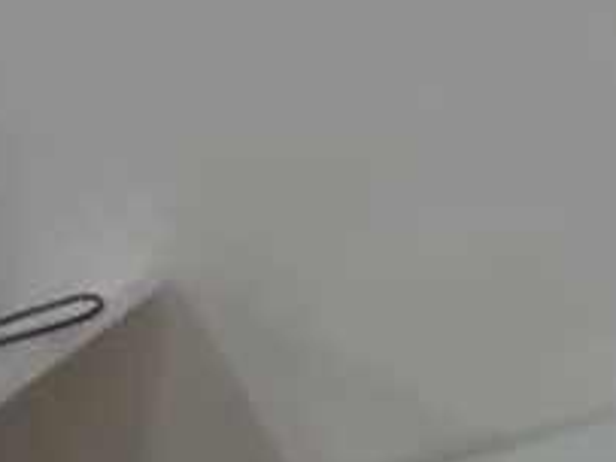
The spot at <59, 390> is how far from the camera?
31.4 inches.

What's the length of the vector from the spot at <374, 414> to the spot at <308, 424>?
2.1 inches.

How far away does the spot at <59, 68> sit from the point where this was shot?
29.4 inches.

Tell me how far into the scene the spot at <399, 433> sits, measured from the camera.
29.1 inches.

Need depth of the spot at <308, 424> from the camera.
29.7 inches.

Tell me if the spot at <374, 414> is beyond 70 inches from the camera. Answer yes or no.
No.

